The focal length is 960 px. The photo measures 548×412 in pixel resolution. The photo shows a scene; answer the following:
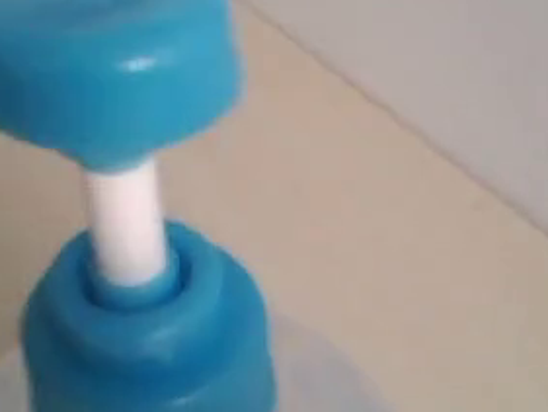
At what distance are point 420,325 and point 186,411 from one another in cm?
4.3

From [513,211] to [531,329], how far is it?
78 millimetres

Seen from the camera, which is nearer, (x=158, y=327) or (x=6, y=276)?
(x=158, y=327)

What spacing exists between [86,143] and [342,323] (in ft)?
1.084

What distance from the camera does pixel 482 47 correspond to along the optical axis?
460mm

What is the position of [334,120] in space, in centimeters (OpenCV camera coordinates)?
(3.5, -4.9, 55.4)

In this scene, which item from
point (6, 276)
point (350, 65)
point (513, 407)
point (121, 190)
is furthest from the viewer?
point (350, 65)

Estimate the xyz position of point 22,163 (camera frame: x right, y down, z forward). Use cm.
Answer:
(-13.9, -2.3, 52.2)

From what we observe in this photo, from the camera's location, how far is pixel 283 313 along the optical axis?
17.18 inches

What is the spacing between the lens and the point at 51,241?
0.474 meters

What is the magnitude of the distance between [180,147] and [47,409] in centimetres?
40.4

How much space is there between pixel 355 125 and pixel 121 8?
44.6 cm

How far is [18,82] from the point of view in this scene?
105mm

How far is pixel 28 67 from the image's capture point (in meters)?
0.104

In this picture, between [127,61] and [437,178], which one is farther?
[437,178]

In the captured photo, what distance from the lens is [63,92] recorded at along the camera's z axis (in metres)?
0.104

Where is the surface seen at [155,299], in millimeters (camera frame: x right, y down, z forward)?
(-16, 13, 134)

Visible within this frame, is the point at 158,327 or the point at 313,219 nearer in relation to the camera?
the point at 158,327

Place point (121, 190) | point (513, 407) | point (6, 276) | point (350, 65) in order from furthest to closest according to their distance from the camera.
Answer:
point (350, 65)
point (6, 276)
point (121, 190)
point (513, 407)

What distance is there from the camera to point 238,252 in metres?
0.468

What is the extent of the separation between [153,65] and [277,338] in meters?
0.328

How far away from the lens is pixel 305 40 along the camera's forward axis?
0.608 m

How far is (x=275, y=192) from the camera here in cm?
50.3
